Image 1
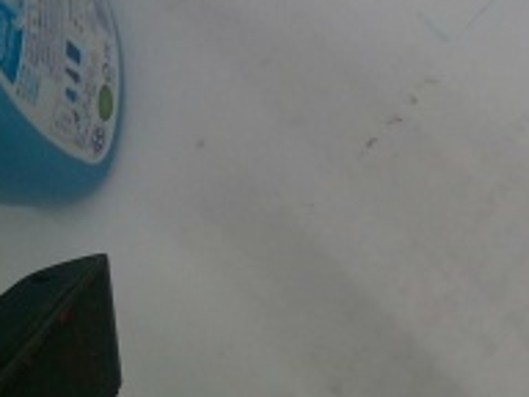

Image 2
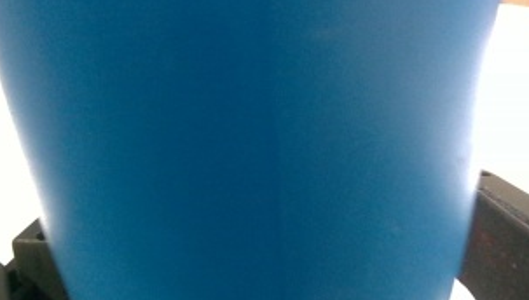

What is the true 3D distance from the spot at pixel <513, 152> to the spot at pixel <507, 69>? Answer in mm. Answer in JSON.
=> {"answer_mm": 98}
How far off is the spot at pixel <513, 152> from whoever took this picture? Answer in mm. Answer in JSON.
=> {"answer_mm": 177}
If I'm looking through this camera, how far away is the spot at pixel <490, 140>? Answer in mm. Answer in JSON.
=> {"answer_mm": 185}
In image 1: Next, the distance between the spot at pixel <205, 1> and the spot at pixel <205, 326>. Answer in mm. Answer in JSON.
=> {"answer_mm": 112}
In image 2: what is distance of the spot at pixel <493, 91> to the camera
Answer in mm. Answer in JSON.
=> {"answer_mm": 224}
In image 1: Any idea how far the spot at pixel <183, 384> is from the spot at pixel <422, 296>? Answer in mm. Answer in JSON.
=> {"answer_mm": 84}
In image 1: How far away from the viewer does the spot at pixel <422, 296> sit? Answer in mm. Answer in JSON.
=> {"answer_mm": 191}
